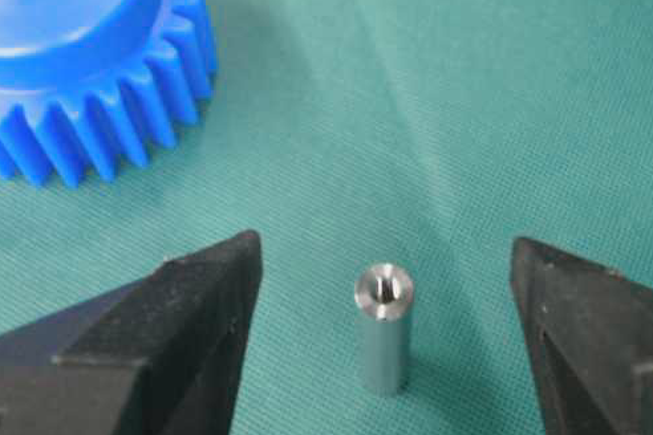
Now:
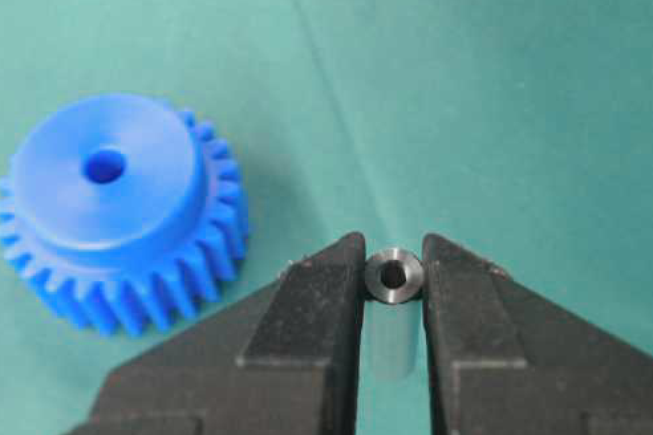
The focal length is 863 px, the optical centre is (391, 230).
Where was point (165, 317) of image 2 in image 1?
[109, 161]
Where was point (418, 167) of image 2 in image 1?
out of view
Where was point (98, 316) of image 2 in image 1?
[24, 155]
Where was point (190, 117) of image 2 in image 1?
out of view
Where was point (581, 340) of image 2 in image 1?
on the gripper
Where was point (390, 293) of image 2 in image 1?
moved
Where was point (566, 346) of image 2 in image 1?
on the gripper
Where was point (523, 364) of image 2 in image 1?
on the gripper
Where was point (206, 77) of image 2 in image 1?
out of view
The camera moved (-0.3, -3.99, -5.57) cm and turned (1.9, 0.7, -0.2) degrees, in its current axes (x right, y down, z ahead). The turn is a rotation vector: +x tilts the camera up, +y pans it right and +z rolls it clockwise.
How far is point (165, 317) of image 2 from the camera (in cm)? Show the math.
Match in image 1: (109, 161)
Lens distortion: small
Corrected for the turn = (109, 161) rotated by (-1.9, -0.7, 0.2) degrees = (98, 189)
Parallax in y = 189 − 317 = -128 px
Pixels from centre = 189 − 230 = -41 px
Depth = (focal length × move down − pixels from centre × move ahead) ÷ parallax = (863 × (-3.99) − (-41) × (-5.57)) ÷ (-128) = (-3443.37 − 228.37) ÷ (-128) = -3671.74 ÷ (-128) = 28.7 cm
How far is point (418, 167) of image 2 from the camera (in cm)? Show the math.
Match in image 1: out of view, so can't triangulate
Depth ≈ 32.5 cm
